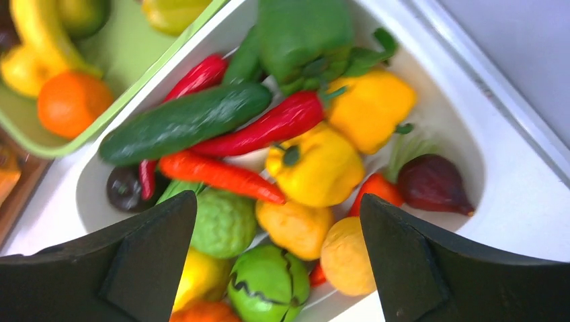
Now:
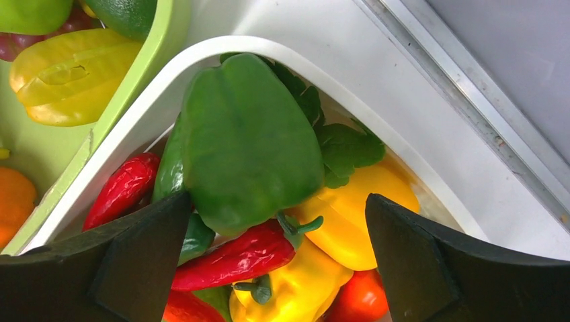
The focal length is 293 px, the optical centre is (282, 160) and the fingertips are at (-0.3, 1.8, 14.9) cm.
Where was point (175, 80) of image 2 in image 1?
out of view
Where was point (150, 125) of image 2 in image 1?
[226, 34]
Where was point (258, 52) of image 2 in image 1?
out of view
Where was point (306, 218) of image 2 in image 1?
[333, 88]
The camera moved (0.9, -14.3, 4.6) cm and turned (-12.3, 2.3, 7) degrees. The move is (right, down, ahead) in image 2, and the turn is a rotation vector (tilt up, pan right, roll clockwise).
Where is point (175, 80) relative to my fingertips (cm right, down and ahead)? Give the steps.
Match in image 1: out of view, so can't triangulate
Estimated depth ≈ 16.3 cm
Right of the camera = (x − centre x) × depth ÷ focal length = (175 − 282) × 16.3 ÷ 293 = -6.0 cm
Down from the camera = (y − centre y) × depth ÷ focal length = (80 − 160) × 16.3 ÷ 293 = -4.5 cm
From the fingertips = (right, down, depth) − fingertips = (-6.0, -4.5, 16.3) − (-0.3, 1.8, 14.9) = (-5.7, -6.3, 1.4) cm
Between the fingers? no
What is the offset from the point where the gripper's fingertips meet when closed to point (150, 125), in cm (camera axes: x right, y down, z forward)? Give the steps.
Match in image 1: (226, 34)
Lens distortion: small
Corrected for the turn = (226, 34) rotated by (12.3, -2.3, -7) degrees = (184, -41)
Shift in y = -41 − 125 = -166 px
Pixels from centre = -41 − 160 = -201 px
Depth = (focal length × move down − pixels from centre × move ahead) ÷ shift = (293 × (-14.3) − (-201) × 4.6) ÷ (-166) = (-4189.9 − (-924.6)) ÷ (-166) = -3265.3 ÷ (-166) = 19.7 cm
Right of the camera = (x − centre x) × depth ÷ focal length = (150 − 282) × 19.7 ÷ 293 = -8.9 cm
Down from the camera = (y − centre y) × depth ÷ focal length = (125 − 160) × 19.7 ÷ 293 = -2.4 cm
From the fingertips = (right, down, depth) − fingertips = (-8.9, -2.4, 19.7) − (-0.3, 1.8, 14.9) = (-8.6, -4.2, 4.8) cm
Between the fingers? no
